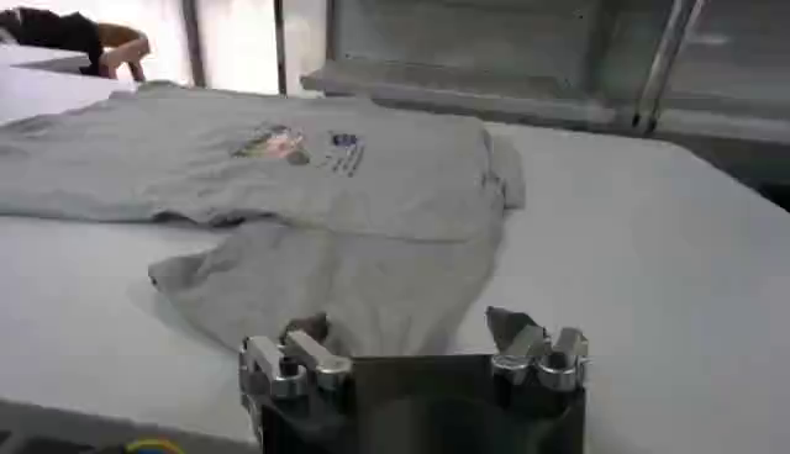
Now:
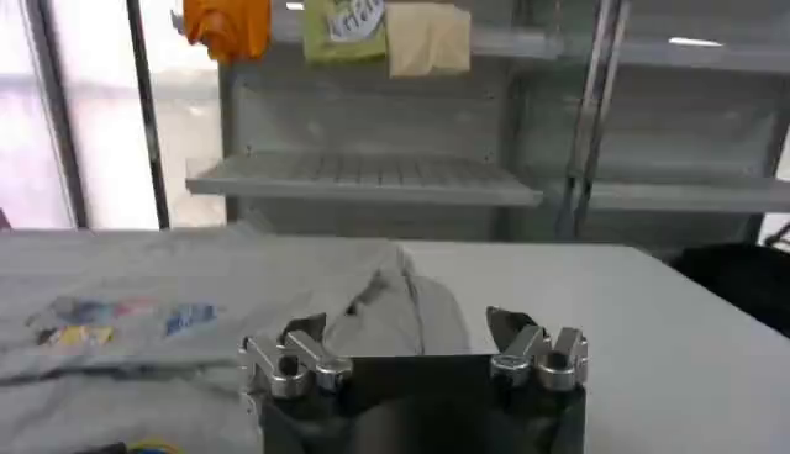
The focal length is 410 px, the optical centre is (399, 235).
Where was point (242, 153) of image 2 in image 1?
[342, 59]
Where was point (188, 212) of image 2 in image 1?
hidden
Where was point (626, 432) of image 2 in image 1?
[611, 215]
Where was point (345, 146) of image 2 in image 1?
[434, 57]
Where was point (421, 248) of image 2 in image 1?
[496, 126]
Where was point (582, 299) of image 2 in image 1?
[613, 165]
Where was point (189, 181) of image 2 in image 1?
[302, 77]
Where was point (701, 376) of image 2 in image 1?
[679, 206]
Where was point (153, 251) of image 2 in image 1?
[307, 107]
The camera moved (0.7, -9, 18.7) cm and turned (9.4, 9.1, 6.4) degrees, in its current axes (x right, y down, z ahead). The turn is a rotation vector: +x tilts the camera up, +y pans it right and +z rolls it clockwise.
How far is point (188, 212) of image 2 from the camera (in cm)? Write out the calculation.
Match in image 1: hidden, so can't triangulate
Estimated depth: about 160.1 cm
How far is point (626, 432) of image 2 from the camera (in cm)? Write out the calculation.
Match in image 1: (611, 215)
Lens distortion: small
With the camera's turn undone = (611, 215) rotated by (-9.4, -9.1, -6.4) degrees = (535, 263)
Disparity in y = 263 - 432 = -169 px
Pixels from centre = 263 - 235 = 28 px
Depth = (focal length * move down - pixels from centre * move ahead) / disparity = (410 * (-9) - 28 * 18.7) / (-169) = (-3690 - 523.6) / (-169) = -4213.6 / (-169) = 24.9 cm
